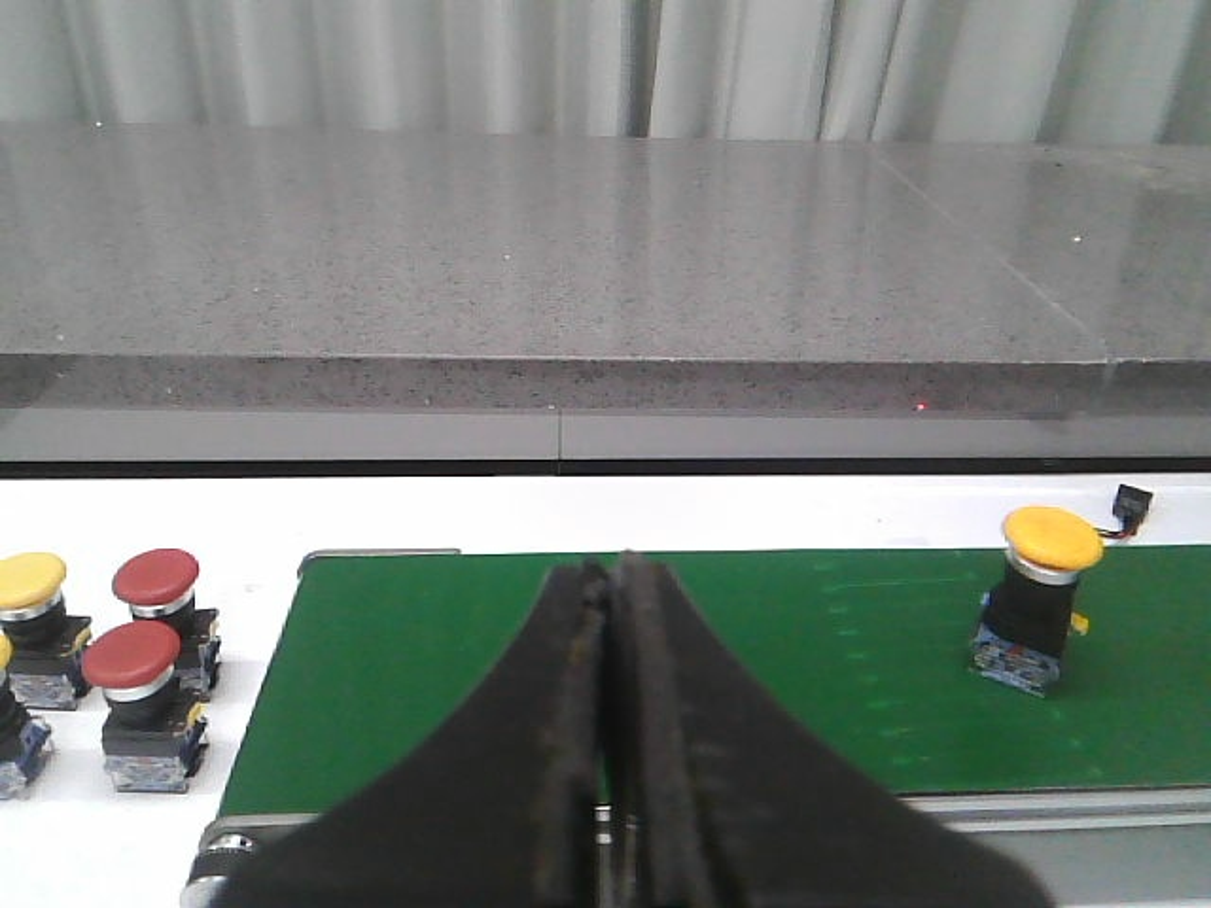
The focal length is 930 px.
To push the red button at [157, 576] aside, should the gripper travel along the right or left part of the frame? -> Left
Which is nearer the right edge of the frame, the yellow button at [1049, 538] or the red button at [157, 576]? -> The yellow button
